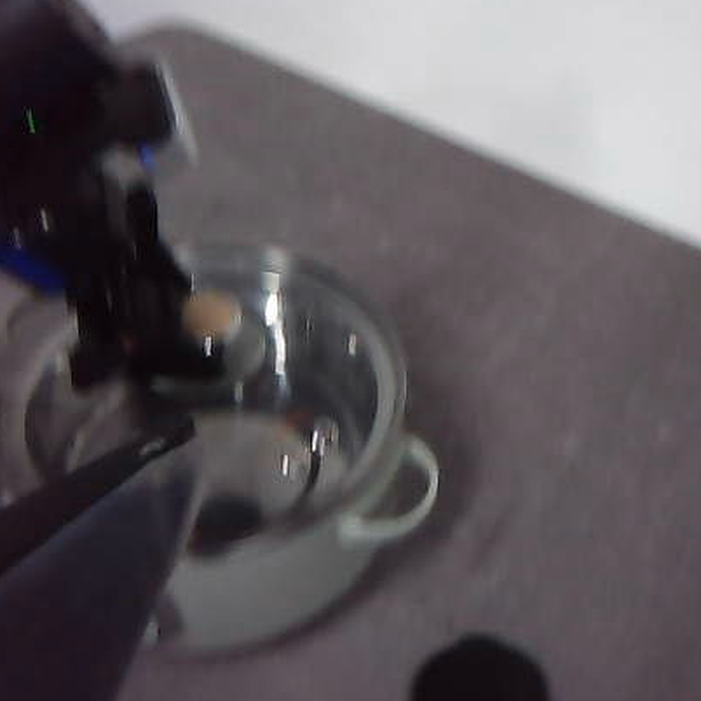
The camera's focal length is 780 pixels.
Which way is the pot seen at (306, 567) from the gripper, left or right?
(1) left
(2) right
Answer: 1
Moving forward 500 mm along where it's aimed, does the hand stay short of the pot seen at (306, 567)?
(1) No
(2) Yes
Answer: 1
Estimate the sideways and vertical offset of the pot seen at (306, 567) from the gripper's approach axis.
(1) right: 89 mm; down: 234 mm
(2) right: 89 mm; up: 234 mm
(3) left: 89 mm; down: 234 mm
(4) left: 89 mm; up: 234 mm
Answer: 3
